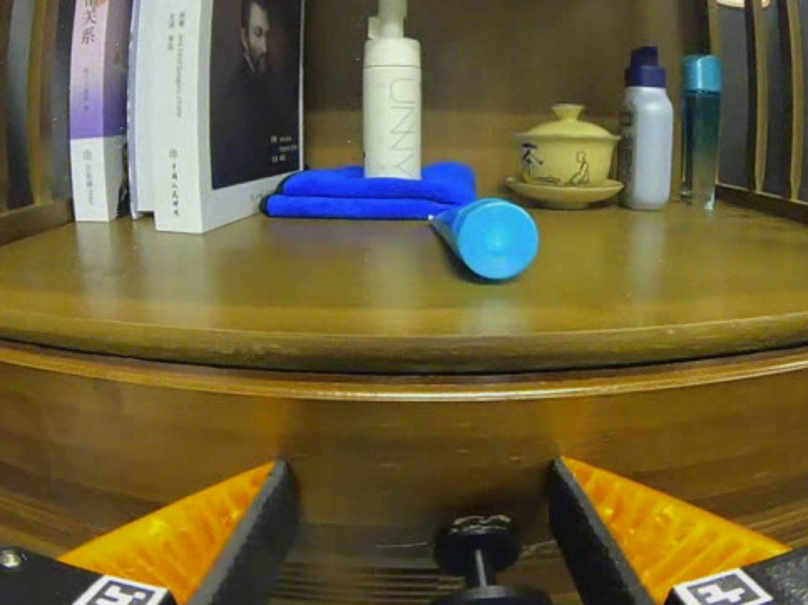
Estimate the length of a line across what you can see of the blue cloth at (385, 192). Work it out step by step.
True span ≈ 13.4 cm
Opposite edges: (266, 199), (475, 188)
Apparent span = √((475 - 266)² + (199 - 188)²) = 209 px
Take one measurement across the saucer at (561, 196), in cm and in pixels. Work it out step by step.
True span ≈ 6.9 cm
Opposite edges: (517, 192), (614, 195)
Apparent span = √((614 - 517)² + (195 - 192)²) = 97 px
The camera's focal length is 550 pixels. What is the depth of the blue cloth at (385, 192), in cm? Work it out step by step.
Depth = focal length · true span / apparent span = 550 · 13.4 / 209 = 35.3 cm
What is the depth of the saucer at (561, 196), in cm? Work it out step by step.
Depth = focal length · true span / apparent span = 550 · 6.9 / 97 = 39.1 cm
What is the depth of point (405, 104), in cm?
37.0
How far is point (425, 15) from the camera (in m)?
0.452
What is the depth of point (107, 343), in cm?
14.8
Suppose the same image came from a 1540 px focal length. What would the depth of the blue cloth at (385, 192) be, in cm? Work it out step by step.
Depth = focal length · true span / apparent span = 1540 · 13.4 / 209 = 98.7 cm
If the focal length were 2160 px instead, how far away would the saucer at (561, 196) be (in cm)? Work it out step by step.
Depth = focal length · true span / apparent span = 2160 · 6.9 / 97 = 153.6 cm
